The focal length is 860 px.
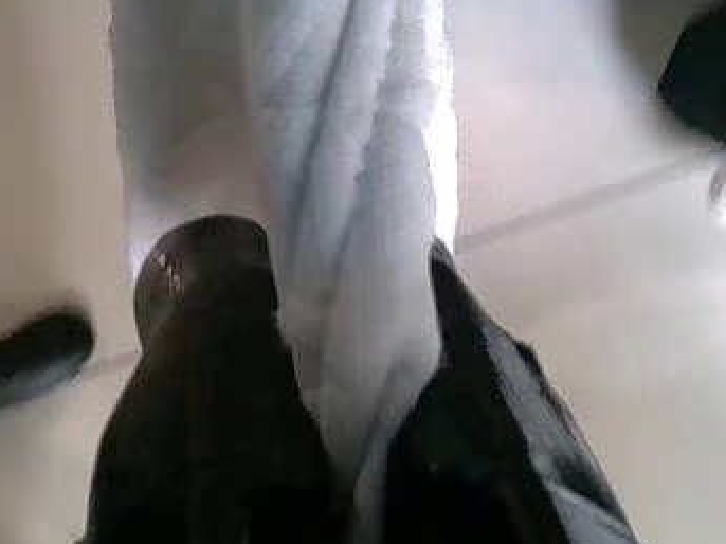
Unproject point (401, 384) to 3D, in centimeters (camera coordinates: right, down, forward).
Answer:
(0.2, 0.8, 6.1)

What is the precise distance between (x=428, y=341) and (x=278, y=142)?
0.060ft

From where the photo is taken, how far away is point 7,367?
684 mm

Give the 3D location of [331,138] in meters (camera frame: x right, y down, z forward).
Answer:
(-0.002, -0.010, 0.062)

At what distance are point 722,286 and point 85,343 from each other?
0.586 metres

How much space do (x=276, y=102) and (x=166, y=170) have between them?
1.85 inches

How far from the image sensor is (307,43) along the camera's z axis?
64 mm

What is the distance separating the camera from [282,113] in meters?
0.063

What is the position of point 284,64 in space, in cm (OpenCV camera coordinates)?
(-0.6, -1.6, 6.4)

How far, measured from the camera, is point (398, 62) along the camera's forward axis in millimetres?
64

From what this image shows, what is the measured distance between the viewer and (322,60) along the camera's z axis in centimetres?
6.3

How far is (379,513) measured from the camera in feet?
0.204

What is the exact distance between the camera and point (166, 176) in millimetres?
107

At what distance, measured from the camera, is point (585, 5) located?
0.927 metres

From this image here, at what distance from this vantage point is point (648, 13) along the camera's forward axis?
92.8cm
